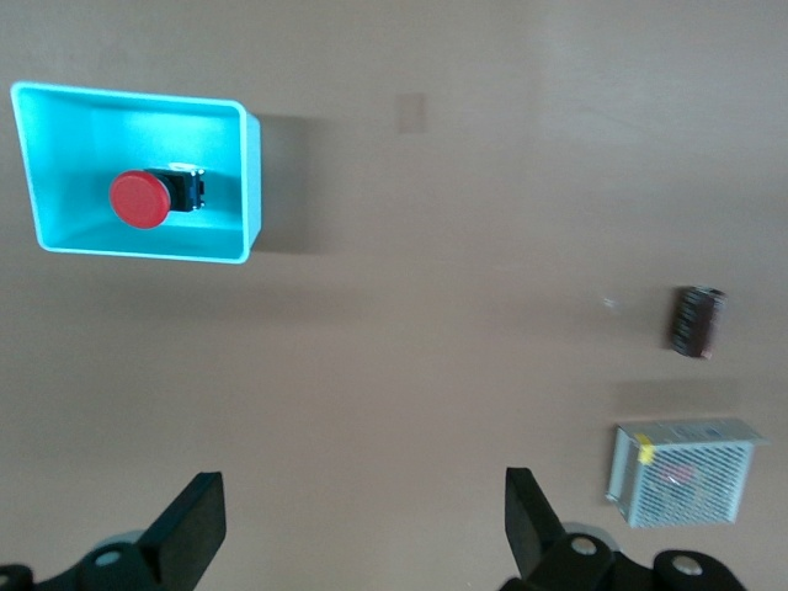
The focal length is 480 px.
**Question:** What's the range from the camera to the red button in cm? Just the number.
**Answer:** 31.0

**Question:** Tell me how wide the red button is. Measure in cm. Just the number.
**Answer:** 3.7

